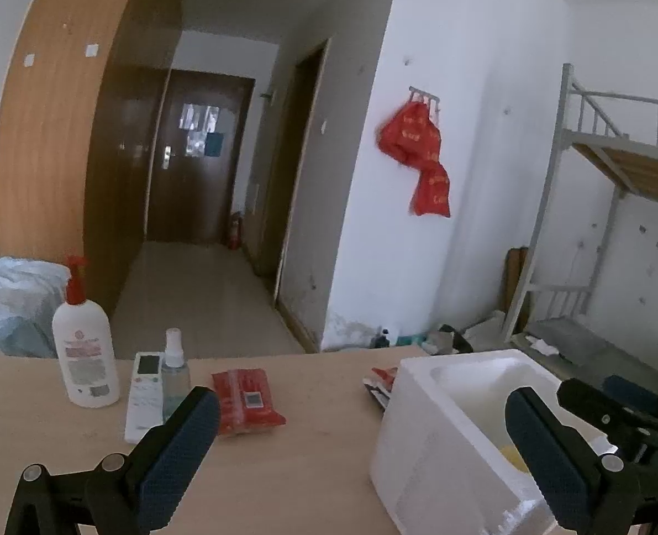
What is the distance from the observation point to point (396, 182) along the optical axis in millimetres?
1699

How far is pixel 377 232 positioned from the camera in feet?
5.744

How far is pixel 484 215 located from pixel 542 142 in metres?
0.801

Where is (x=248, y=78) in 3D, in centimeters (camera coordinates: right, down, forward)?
(-97.5, -219.0, 345.1)

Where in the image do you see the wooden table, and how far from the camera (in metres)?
(277, 486), 0.307 metres

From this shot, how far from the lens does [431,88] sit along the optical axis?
5.198 feet

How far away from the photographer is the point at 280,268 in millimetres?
2500

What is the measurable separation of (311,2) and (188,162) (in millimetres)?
2158

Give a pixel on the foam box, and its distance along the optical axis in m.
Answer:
[448,470], 0.212 m

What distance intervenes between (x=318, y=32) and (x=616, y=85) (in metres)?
2.291

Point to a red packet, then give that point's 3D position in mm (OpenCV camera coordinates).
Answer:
[247,400], at (-103, 161, 386)

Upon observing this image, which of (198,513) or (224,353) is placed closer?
(198,513)

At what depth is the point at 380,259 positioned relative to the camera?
1812 mm

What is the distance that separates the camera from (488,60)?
5.392 ft

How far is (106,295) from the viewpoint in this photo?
5.901 ft

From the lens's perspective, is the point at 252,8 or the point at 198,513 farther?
the point at 252,8

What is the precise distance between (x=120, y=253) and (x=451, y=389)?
253.7cm

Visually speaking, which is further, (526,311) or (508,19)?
(526,311)

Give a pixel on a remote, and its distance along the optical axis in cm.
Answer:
[146,395], 37.6 cm

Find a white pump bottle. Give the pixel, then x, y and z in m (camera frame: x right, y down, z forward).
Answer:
[85, 348], at (-0.292, 0.088, 0.320)

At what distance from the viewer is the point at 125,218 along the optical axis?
2291 millimetres

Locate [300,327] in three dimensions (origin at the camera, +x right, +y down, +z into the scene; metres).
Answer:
(-0.183, 0.374, 2.117)

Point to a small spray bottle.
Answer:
(175, 367)
